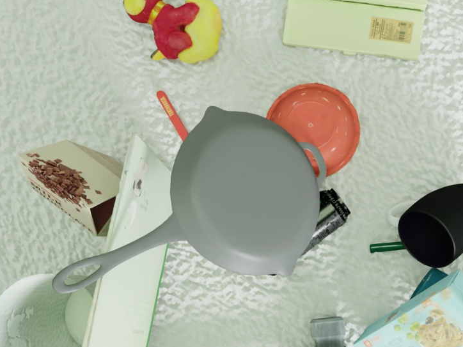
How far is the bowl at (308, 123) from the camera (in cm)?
77.1
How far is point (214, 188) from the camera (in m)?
0.635
